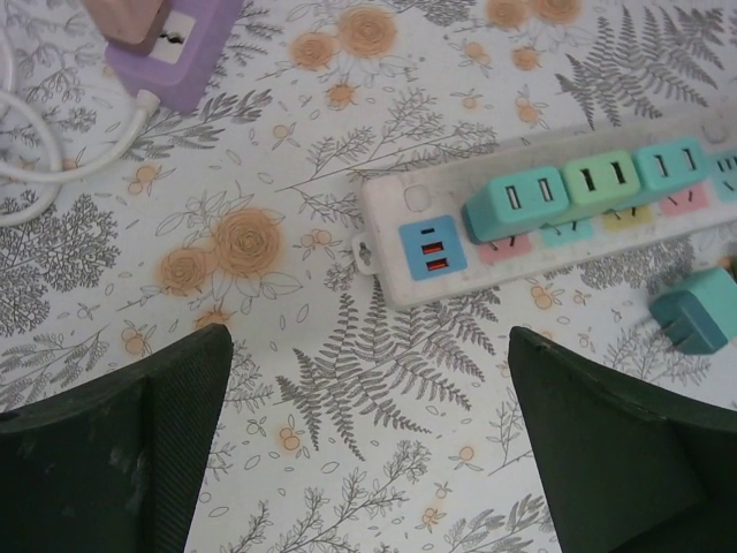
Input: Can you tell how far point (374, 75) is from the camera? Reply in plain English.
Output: Roughly 31.3 cm from the viewpoint.
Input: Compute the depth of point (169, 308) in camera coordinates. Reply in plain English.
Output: 27.3 cm.
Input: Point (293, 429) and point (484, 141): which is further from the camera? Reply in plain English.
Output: The more distant is point (484, 141).
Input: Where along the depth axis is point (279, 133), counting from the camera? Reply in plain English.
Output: The depth is 29.9 cm.
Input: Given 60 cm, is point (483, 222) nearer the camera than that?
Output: Yes
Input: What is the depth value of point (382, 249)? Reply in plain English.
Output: About 26.1 cm.
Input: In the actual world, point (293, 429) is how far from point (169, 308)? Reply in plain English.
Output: Just about 10.4 cm.
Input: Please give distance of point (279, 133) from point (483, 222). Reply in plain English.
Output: Approximately 14.9 cm.
